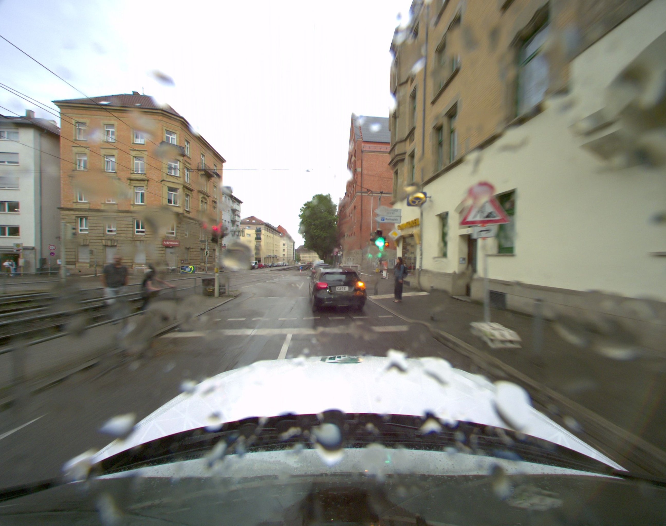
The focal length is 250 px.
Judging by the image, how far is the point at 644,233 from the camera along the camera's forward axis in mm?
3955

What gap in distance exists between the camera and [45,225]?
3038cm

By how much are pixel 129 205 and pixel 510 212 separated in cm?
3785

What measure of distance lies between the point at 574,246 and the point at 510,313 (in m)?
2.18

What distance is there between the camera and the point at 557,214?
540 centimetres

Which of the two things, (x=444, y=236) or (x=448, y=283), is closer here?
(x=448, y=283)

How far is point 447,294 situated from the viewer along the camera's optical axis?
9.76 meters

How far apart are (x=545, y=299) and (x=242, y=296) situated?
441 inches

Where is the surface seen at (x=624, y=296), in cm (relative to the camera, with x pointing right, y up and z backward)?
(482, -57, -419)

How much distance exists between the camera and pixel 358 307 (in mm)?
7834

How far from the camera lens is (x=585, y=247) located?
4.83m

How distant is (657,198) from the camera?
3.83 m

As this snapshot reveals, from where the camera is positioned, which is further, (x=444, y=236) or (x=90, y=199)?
(x=90, y=199)

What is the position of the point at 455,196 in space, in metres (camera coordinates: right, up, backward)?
(4.47, 2.44, -9.49)

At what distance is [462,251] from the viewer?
9477 mm

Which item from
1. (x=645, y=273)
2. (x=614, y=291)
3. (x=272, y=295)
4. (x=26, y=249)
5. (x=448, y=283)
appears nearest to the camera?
(x=645, y=273)

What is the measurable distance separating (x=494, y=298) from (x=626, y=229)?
11.2 ft

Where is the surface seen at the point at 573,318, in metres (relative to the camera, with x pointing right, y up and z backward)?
(4.69, -1.12, -4.94)

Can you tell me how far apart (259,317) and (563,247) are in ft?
24.7

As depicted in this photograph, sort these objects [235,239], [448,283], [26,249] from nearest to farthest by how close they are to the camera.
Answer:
[448,283], [26,249], [235,239]

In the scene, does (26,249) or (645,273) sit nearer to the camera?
(645,273)

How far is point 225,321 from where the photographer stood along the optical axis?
665 centimetres

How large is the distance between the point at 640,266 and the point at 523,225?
249 centimetres
